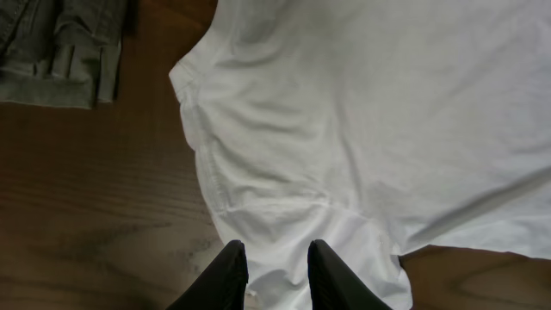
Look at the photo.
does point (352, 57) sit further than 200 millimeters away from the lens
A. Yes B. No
A
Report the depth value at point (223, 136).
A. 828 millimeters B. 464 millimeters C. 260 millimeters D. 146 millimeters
C
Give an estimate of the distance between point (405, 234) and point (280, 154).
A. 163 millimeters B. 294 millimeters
A
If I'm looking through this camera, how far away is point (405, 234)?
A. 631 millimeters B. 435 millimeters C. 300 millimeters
C
